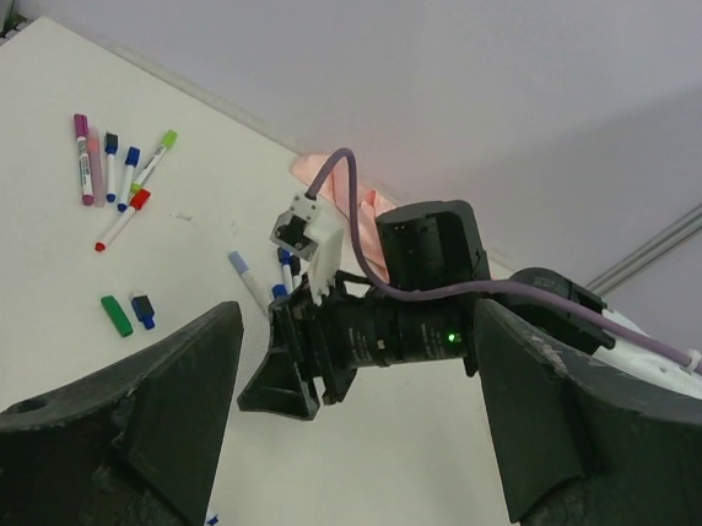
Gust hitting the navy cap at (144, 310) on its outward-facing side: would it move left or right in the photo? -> Right
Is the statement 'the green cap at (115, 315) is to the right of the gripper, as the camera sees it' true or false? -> False
